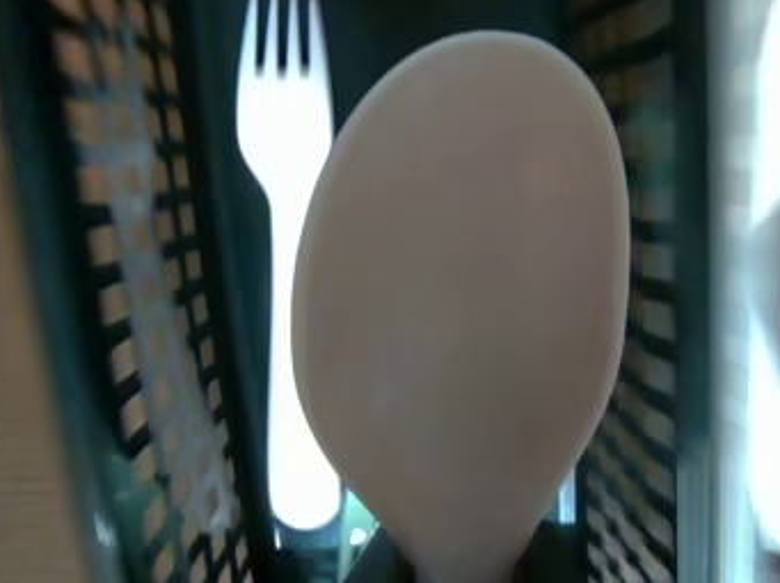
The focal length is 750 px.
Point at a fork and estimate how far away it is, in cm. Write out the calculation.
Pixel: (287, 120)
Endpoints: (283, 69), (292, 526)
Size in the image = sqrt((292 - 283)^2 + (526 - 69)^2) = 457 px
Physical size ≈ 13.6 cm
Depth = focal length * physical size / size in the image = 750 * 13.6 / 457 = 22.3 cm
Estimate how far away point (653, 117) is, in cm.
15.1
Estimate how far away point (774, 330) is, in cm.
22.9
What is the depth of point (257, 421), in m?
0.220
